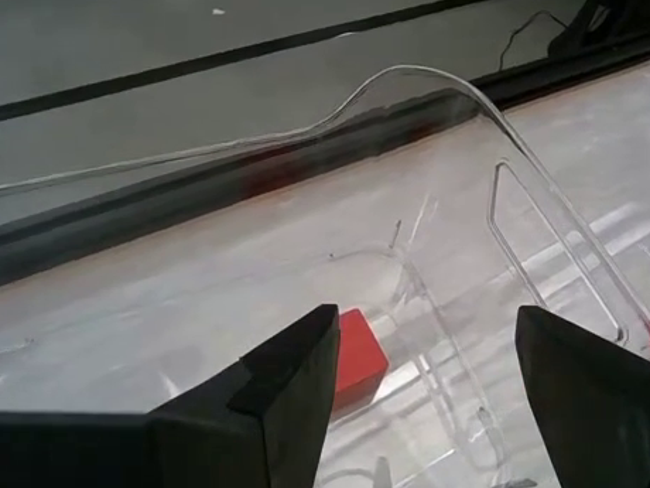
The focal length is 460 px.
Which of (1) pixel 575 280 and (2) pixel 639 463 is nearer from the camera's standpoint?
(2) pixel 639 463

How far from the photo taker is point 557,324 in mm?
86

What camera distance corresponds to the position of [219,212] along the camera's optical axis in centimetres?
27.3

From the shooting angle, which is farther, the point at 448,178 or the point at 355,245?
the point at 448,178

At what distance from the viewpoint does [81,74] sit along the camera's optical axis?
158.3cm

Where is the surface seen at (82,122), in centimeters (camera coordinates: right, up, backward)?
(-73.1, 36.9, -146.9)

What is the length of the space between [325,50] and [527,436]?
5.762ft

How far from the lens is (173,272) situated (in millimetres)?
251

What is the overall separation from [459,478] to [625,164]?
0.25 metres

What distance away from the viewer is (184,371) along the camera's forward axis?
0.723ft

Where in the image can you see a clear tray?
(483, 159)

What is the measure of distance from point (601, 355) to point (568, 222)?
0.23m

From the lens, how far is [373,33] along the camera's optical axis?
184.0 centimetres

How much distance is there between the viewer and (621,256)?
261 millimetres

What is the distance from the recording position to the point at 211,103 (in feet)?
5.06

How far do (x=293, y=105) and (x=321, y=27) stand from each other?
1.584 feet

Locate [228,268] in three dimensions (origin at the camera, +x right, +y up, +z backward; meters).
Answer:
(-0.051, -0.013, -0.253)

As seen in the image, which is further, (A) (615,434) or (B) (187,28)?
(B) (187,28)
